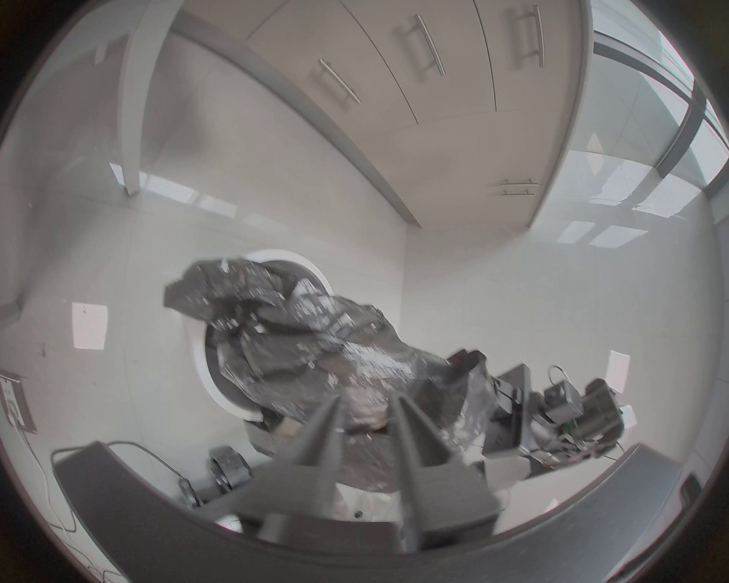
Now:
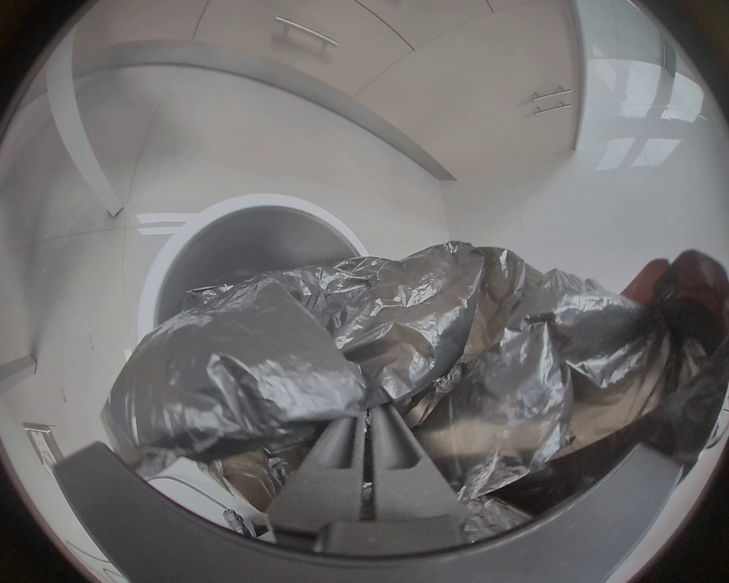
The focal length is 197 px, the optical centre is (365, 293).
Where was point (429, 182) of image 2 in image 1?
[398, 225]
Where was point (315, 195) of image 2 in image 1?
[300, 223]
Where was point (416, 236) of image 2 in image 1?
[374, 270]
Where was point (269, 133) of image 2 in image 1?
[278, 159]
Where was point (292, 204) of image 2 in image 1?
[295, 258]
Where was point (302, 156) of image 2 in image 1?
[299, 186]
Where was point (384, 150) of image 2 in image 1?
[367, 191]
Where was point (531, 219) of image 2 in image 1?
[474, 277]
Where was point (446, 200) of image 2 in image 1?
[408, 243]
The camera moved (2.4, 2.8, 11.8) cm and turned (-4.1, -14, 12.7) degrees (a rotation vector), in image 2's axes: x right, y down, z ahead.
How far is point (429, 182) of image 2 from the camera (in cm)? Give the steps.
Match in image 1: (398, 225)
Lens distortion: too large to triangulate
Depth by eye ≈ 94.4 cm
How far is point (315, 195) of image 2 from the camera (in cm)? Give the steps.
Match in image 1: (300, 223)
Lens distortion: too large to triangulate
Depth by eye ≈ 44.9 cm
